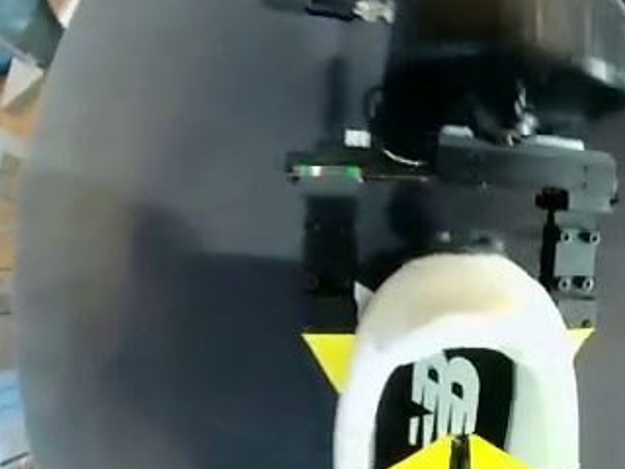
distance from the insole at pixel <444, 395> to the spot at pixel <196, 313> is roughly fifteen centimetres
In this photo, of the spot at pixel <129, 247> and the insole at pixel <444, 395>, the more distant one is the spot at pixel <129, 247>.
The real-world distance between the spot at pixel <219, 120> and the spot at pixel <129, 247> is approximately ten centimetres.
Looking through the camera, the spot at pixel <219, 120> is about twenty-five centimetres away.
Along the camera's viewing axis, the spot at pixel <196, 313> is twenty-three centimetres out.
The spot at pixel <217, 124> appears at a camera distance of twenty-five centimetres.
